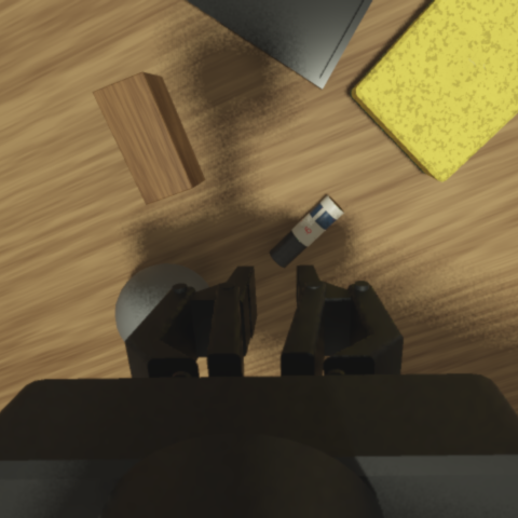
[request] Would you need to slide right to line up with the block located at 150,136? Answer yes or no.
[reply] No
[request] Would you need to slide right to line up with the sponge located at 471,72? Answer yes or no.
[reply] Yes
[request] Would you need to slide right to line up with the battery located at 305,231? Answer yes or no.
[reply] Yes
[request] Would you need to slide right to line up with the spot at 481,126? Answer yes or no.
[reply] Yes
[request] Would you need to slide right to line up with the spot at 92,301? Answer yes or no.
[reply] No
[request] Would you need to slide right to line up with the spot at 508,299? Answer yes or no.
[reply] Yes
